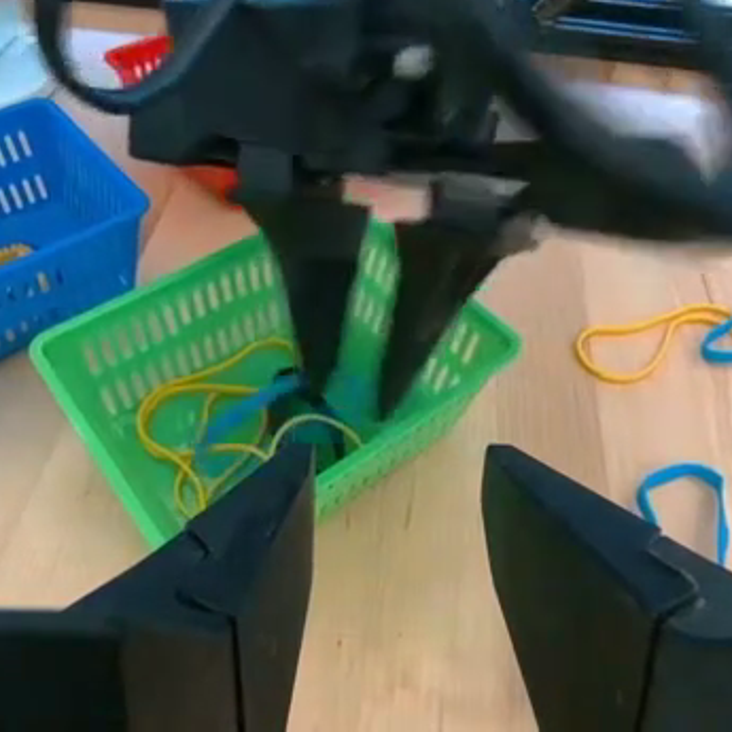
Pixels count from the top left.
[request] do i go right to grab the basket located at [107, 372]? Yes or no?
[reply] No
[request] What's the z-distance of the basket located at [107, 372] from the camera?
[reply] Roughly 27.5cm
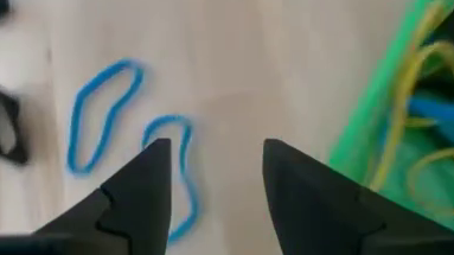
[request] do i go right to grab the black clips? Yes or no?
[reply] No
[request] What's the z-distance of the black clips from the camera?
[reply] Roughly 24.7cm
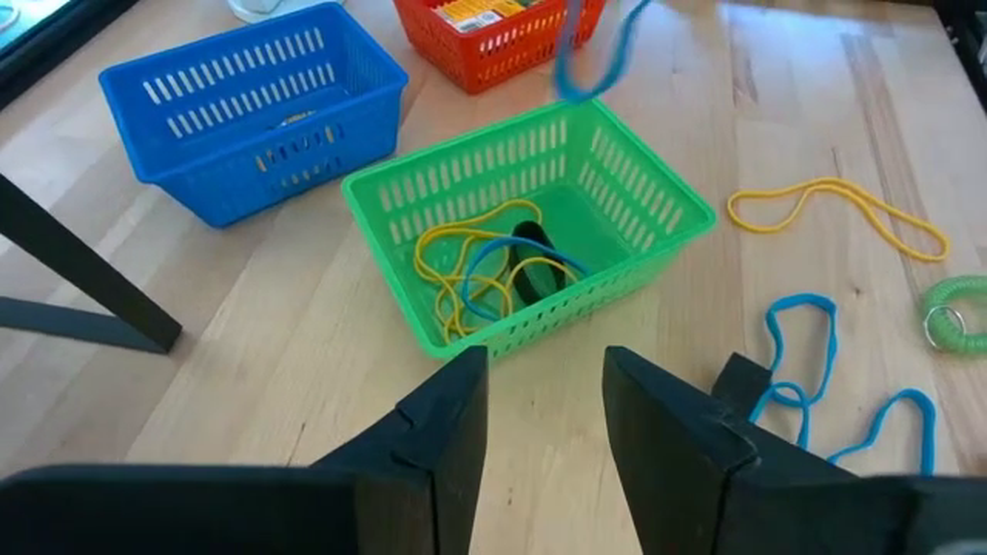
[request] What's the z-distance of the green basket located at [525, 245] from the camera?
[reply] Roughly 27.9cm
